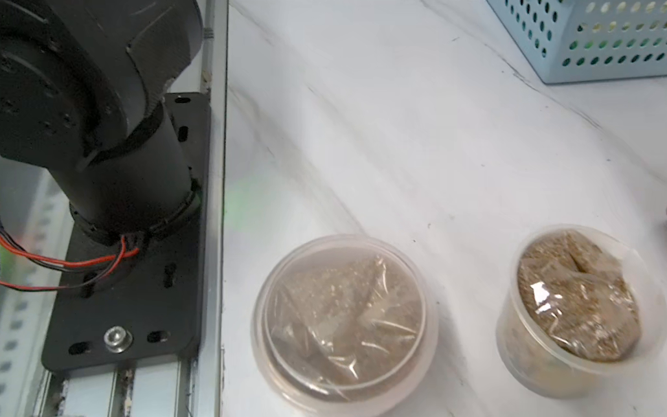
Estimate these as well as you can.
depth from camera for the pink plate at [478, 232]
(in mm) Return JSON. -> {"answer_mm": null}
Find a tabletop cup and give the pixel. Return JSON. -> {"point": [343, 329]}
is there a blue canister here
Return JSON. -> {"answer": false}
